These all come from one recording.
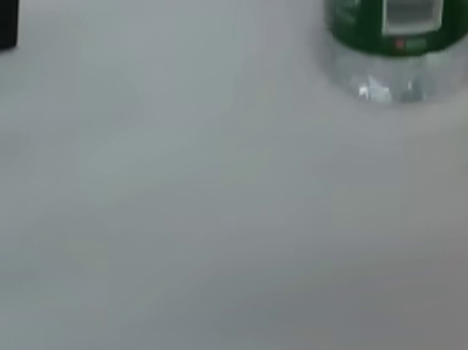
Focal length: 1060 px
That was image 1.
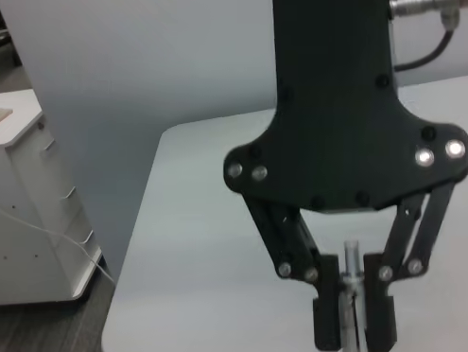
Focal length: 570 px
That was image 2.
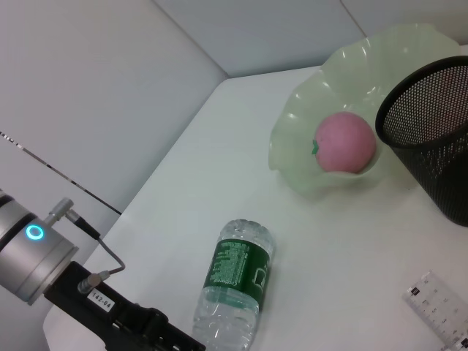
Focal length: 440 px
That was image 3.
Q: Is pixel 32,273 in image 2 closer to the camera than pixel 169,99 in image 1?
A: No
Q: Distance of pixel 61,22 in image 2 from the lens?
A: Around 74 centimetres
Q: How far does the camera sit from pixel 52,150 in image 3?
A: Around 82 centimetres
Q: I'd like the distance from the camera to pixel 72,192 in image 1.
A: Around 42 centimetres
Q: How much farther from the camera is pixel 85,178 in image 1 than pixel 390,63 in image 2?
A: 22 centimetres
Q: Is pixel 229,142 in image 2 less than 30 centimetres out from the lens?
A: No
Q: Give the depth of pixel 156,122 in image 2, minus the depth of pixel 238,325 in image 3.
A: 40 centimetres
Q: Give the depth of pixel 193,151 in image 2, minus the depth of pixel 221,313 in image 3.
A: 32 centimetres
